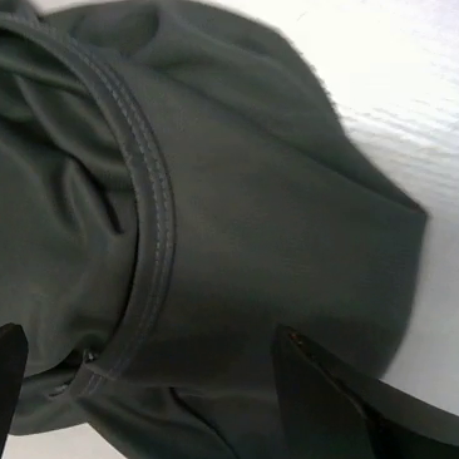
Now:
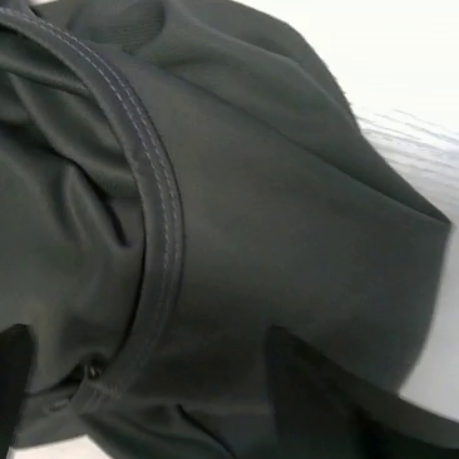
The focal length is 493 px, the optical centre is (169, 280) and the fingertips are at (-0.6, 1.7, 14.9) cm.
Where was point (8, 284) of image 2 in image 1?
[11, 270]
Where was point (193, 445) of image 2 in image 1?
[186, 430]
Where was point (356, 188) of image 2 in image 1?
[338, 182]
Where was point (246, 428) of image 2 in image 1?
[237, 412]
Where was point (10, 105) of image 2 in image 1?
[16, 104]
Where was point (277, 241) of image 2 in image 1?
[265, 232]
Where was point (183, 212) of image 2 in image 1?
[174, 202]
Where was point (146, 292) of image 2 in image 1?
[139, 280]
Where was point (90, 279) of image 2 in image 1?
[87, 265]
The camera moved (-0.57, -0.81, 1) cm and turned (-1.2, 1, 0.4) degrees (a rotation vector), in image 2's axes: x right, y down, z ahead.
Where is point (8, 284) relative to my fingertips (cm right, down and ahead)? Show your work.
Match in image 1: (11, 270)
Lens distortion: small
Without the rotation = (11, 270) rotated by (1.2, -1, -0.4) degrees = (1, 261)
Parallax in y = 261 - 284 = -23 px
Pixels from centre = 261 - 280 = -19 px
Depth = (focal length * move down - pixels from centre * move ahead) / parallax = (493 * (-0.81) - (-19) * 1) / (-23) = (-399.33 - (-19)) / (-23) = -380.33 / (-23) = 16.5 cm
Right of the camera = (x - centre x) * depth / focal length = (8 - 169) * 16.5 / 493 = -5.4 cm
Down from the camera = (y - centre y) * depth / focal length = (284 - 280) * 16.5 / 493 = 0.1 cm
Offset = (right, down, depth) - fingertips = (-5.4, 0.1, 16.5) - (-0.6, 1.7, 14.9) = (-4.8, -1.6, 1.6) cm
If I closed now, would that point be between the fingertips? no
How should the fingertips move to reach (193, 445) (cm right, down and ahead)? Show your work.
Match in image 1: (186, 430)
Lens distortion: small
Without the rotation = (186, 430) rotated by (1.2, -1, -0.4) degrees = (178, 419)
Parallax in y = 419 - 445 = -26 px
Pixels from centre = 419 - 280 = 139 px
Depth = (focal length * move down - pixels from centre * move ahead) / parallax = (493 * (-0.81) - 139 * 1) / (-26) = (-399.33 - 139) / (-26) = -538.33 / (-26) = 20.7 cm
Right of the camera = (x - centre x) * depth / focal length = (193 - 169) * 20.7 / 493 = 1.0 cm
Down from the camera = (y - centre y) * depth / focal length = (445 - 280) * 20.7 / 493 = 6.9 cm
Offset = (right, down, depth) - fingertips = (1.0, 6.9, 20.7) - (-0.6, 1.7, 14.9) = (1.6, 5.2, 5.8) cm
If I closed now, would that point be between the fingertips? no
